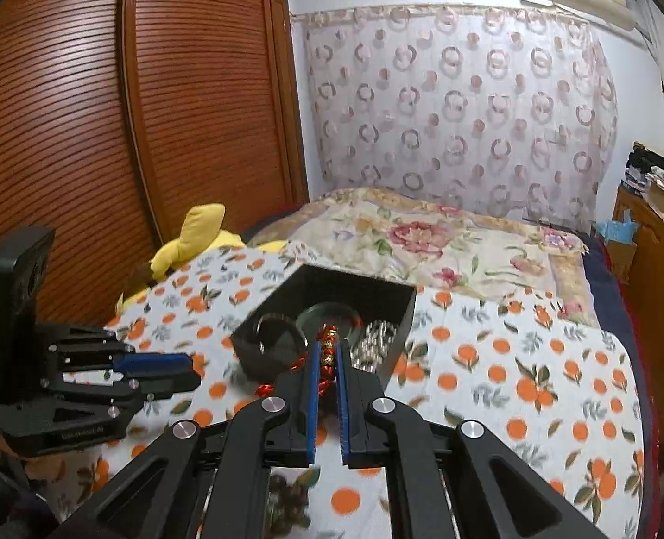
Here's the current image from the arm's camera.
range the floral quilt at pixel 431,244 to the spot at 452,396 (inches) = 34.8
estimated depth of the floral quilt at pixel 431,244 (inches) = 40.8
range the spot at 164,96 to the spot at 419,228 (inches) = 43.3
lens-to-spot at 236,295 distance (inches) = 14.7
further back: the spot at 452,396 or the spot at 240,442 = spot at 452,396
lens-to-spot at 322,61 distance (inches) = 70.7
